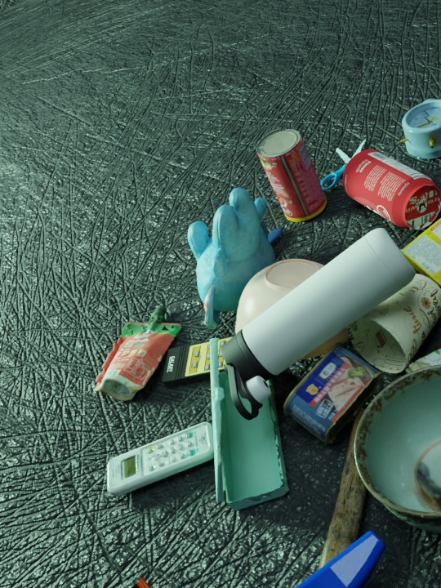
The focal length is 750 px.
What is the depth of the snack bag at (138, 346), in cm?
100.1
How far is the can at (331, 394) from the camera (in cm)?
81.0
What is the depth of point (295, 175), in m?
1.043
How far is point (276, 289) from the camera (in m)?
0.863
